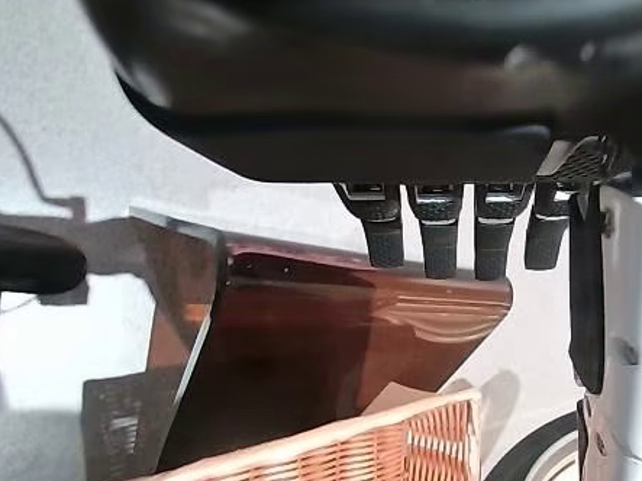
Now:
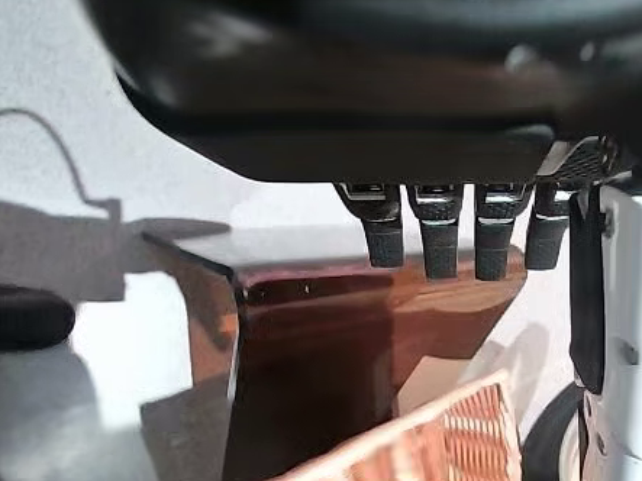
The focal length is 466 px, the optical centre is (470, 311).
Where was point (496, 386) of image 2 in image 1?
[467, 403]
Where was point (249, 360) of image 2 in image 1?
[218, 332]
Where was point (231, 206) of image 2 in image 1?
[225, 198]
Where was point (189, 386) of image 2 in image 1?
[141, 370]
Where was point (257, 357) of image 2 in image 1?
[226, 330]
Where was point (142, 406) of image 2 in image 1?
[86, 382]
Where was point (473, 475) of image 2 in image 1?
out of view
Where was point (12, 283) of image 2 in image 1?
out of view
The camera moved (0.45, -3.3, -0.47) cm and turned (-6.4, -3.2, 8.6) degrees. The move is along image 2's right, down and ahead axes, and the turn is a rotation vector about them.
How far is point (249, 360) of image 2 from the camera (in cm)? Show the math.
Match in image 1: (218, 332)
Lens distortion: small
Corrected for the turn = (218, 332) rotated by (6.4, 3.2, -8.6) degrees = (253, 315)
Disparity in y = 315 − 360 = -45 px
Pixels from centre = 315 − 311 = 4 px
Depth = (focal length × move down − pixels from centre × move ahead) ÷ disparity = (466 × (-3.3) − 4 × (-0.47)) ÷ (-45) = (-1537.8 − (-1.88)) ÷ (-45) = -1535.92 ÷ (-45) = 34.1 cm
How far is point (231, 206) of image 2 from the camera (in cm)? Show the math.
Match in image 1: (225, 198)
Lens distortion: small
Corrected for the turn = (225, 198) rotated by (6.4, 3.2, -8.6) degrees = (233, 182)
Disparity in y = 182 − 206 = -24 px
Pixels from centre = 182 − 311 = -129 px
Depth = (focal length × move down − pixels from centre × move ahead) ÷ disparity = (466 × (-3.3) − (-129) × (-0.47)) ÷ (-24) = (-1537.8 − 60.63) ÷ (-24) = -1598.43 ÷ (-24) = 66.6 cm
